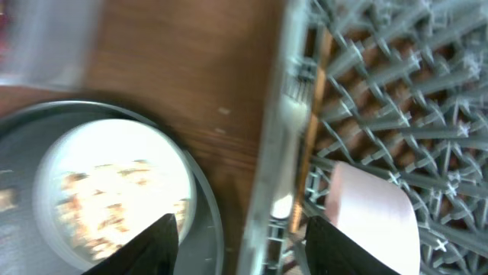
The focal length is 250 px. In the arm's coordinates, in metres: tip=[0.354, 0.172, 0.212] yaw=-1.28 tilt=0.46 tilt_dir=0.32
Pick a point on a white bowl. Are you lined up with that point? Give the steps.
White bowl: at (107, 141)
Spot straight below the gripper: (245, 169)
Gap right in the picture ≈ -0.174 m
Gap up in the picture ≈ 0.034 m
Picture right, in the arm's axes = (cos(yaw), sin(yaw)) = (cos(-1.28), sin(-1.28)) = (0.287, -0.958)
Picture up, in the arm's axes = (-sin(yaw), cos(yaw)) = (0.958, 0.287)
Move = gap right × picture right + gap up × picture up = -0.174 × (0.287, -0.958) + 0.034 × (0.958, 0.287) = (-0.017, 0.176) m
Goal = tip + move = (0.354, 0.172) + (-0.017, 0.176) = (0.337, 0.348) m
Length of the move = √((-0.017)² + 0.176²) = 0.177 m
Lined up (within 0.02 m)? 0.177 ≥ 0.02, so no
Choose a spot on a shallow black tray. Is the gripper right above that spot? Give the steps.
Shallow black tray: at (33, 127)
Spot straight below the gripper: (245, 169)
Gap right in the picture ≈ -0.279 m
Gap up in the picture ≈ 0.052 m
Picture right, in the arm's axes = (cos(yaw), sin(yaw)) = (cos(-1.28), sin(-1.28)) = (0.287, -0.958)
Picture up, in the arm's axes = (-sin(yaw), cos(yaw)) = (0.958, 0.287)
Move = gap right × picture right + gap up × picture up = -0.279 × (0.287, -0.958) + 0.052 × (0.958, 0.287) = (-0.030, 0.282) m
Goal = tip + move = (0.354, 0.172) + (-0.030, 0.282) = (0.324, 0.454) m
Length of the move = √((-0.030)² + 0.282²) = 0.284 m
Lined up (within 0.02 m)? 0.284 ≥ 0.02, so no
